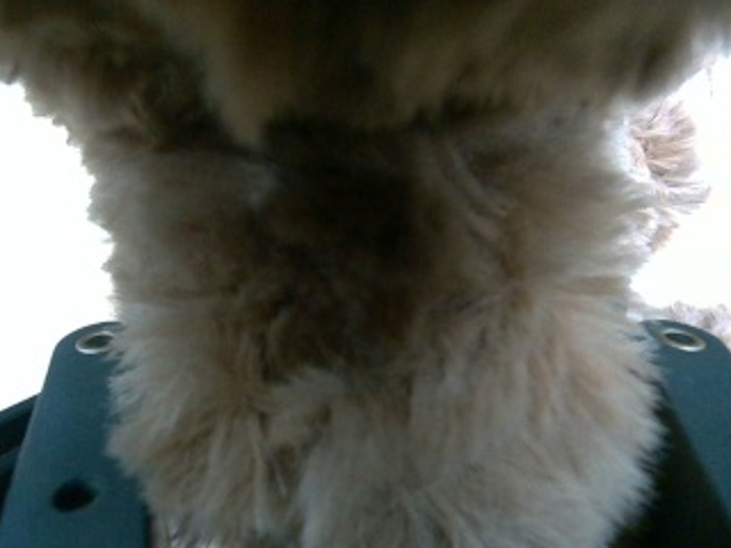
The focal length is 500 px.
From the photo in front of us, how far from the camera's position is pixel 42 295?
6.27 inches

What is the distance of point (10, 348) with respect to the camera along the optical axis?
5.84 inches

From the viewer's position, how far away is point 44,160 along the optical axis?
0.626ft

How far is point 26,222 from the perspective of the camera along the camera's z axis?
0.174m

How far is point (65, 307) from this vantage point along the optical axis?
15.8 cm

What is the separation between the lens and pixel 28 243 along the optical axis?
0.557 ft

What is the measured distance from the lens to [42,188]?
0.603 feet

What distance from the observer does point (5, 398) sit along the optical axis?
0.458 feet
